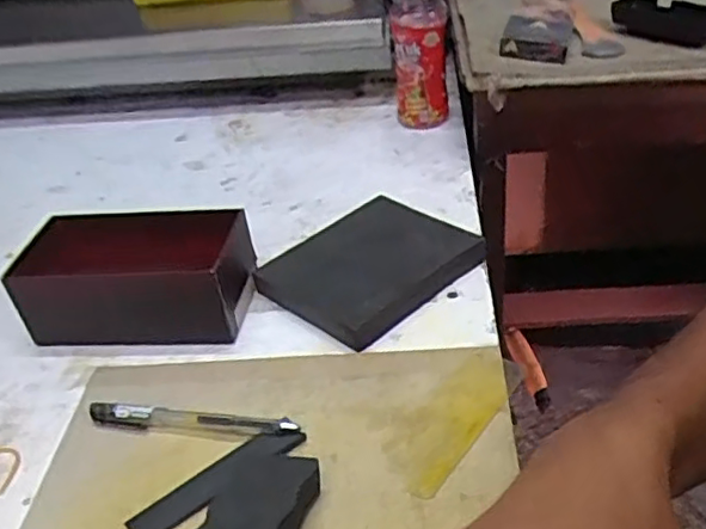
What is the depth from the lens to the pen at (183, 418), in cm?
45.0
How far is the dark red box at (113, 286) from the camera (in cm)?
54.0
